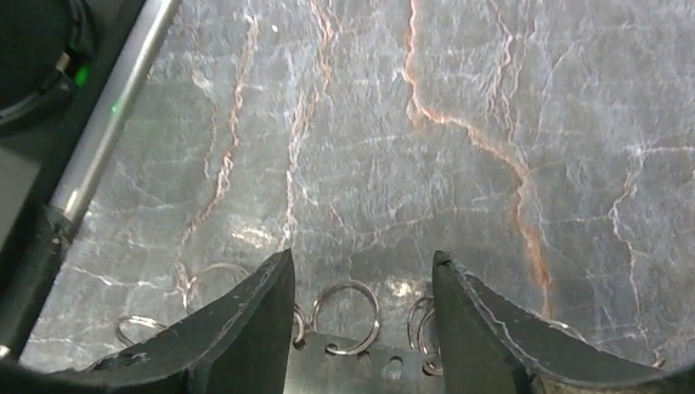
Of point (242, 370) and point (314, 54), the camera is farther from point (314, 54).
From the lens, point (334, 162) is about 185 millimeters away.
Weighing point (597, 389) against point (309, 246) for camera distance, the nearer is point (597, 389).
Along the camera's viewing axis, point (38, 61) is 175 millimeters out.
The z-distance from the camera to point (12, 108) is 177 millimeters.
